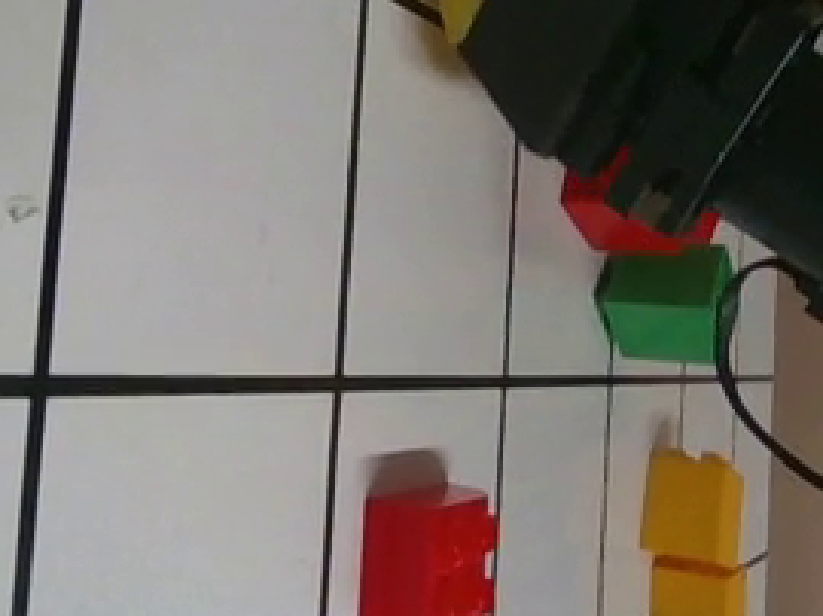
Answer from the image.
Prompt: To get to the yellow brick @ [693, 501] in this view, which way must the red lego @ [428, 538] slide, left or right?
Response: right

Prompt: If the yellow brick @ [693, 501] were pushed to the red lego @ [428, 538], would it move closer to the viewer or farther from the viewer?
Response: closer

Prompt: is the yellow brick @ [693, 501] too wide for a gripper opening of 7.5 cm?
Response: no

